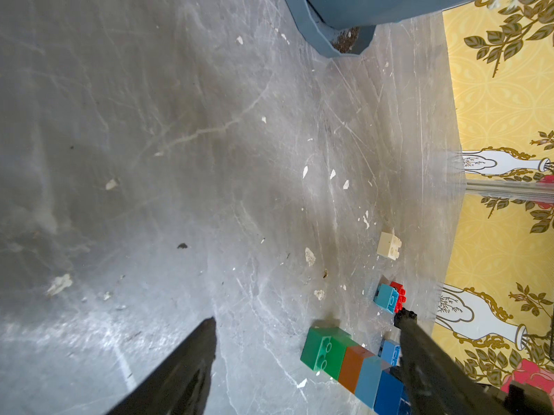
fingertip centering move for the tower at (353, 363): 49 mm right and 151 mm down
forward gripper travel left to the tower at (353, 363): 75 mm
